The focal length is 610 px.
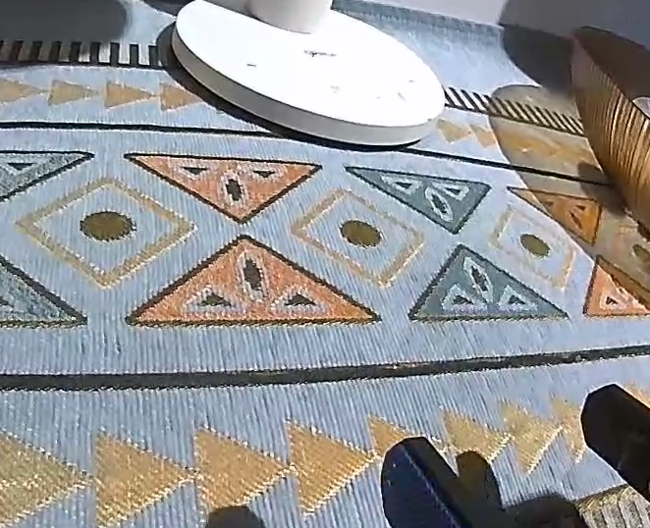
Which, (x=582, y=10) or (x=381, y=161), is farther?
(x=582, y=10)

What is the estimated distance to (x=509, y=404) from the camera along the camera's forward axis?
202 mm

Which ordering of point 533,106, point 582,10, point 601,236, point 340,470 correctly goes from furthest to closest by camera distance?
point 582,10 > point 533,106 > point 601,236 > point 340,470

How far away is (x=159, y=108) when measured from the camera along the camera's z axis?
0.854 feet

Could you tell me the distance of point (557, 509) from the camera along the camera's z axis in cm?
17.6

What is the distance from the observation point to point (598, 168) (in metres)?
0.390

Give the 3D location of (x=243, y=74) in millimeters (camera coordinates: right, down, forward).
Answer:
(-36, -89, 274)

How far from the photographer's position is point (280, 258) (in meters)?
0.214

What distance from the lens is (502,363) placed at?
21.6 cm

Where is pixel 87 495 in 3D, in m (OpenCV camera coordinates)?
(-0.054, 0.056, 0.129)

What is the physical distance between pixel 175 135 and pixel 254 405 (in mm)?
133

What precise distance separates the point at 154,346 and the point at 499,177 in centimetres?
22.3

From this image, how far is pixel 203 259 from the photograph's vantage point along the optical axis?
0.658 ft

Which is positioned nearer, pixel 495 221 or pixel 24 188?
pixel 24 188

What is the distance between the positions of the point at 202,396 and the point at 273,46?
0.211 m

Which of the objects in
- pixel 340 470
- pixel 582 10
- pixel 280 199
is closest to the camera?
pixel 340 470

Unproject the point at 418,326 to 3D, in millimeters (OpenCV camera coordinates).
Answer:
(34, 22, 213)

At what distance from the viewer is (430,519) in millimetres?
98

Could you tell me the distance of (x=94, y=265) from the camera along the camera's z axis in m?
0.182

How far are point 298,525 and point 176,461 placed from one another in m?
0.036

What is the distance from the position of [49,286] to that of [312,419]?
89 millimetres

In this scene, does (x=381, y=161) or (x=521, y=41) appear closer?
(x=381, y=161)

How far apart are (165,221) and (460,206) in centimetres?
14.4
